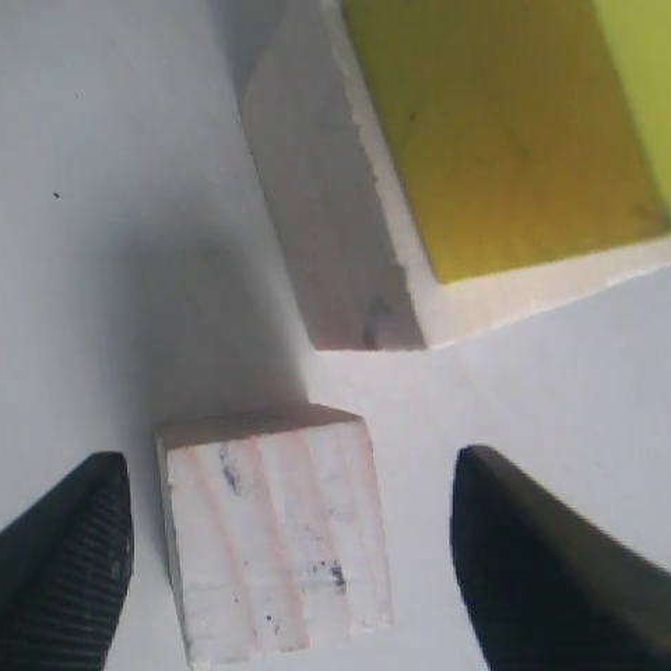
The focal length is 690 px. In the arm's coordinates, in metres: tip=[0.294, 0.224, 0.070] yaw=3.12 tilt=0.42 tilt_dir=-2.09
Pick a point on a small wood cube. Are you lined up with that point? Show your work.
Small wood cube: at (278, 565)
Spot straight below the gripper: (259, 464)
Error right in the image ≈ 0.005 m
Error up in the image ≈ -0.022 m
Image right, in the arm's axes = (cos(yaw), sin(yaw)) = (cos(3.12), sin(3.12)) = (-1.000, 0.022)
Image up, in the arm's axes = (-sin(yaw), cos(yaw)) = (-0.022, -1.000)
Move = error right * image right + error up * image up = 0.005 * (-1.000, 0.022) + (-0.022) * (-0.022, -1.000) = (-0.005, 0.022) m
New position = tip + move = (0.294, 0.224) + (-0.005, 0.022) = (0.289, 0.246) m
Distance to move = sqrt((-0.005)^2 + 0.022^2) = 0.023 m
Lined up (within 0.02 m)? 0.023 >= 0.02, so no
